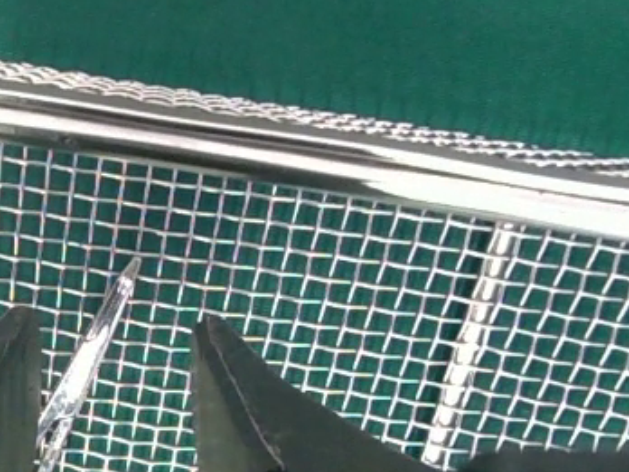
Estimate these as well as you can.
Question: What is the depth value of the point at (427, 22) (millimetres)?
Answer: 158

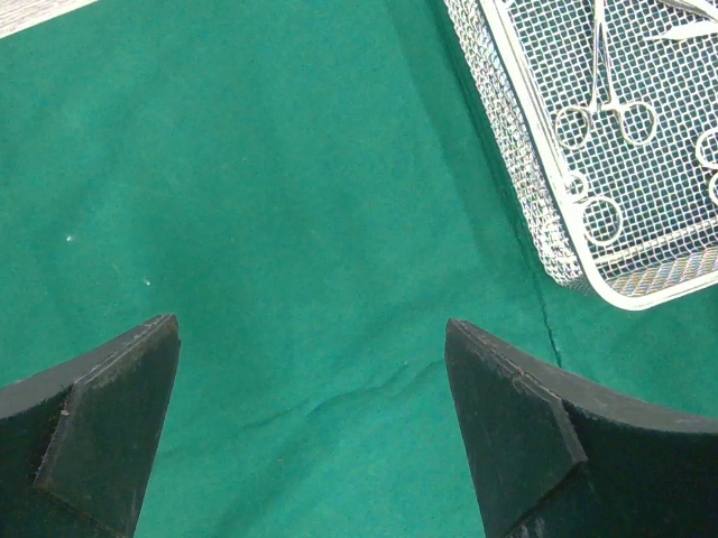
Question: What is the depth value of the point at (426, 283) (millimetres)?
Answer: 322

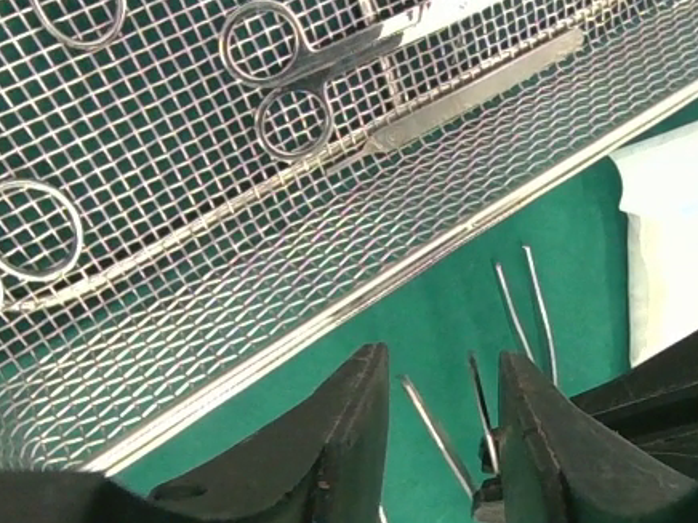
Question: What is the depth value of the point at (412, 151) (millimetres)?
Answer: 264

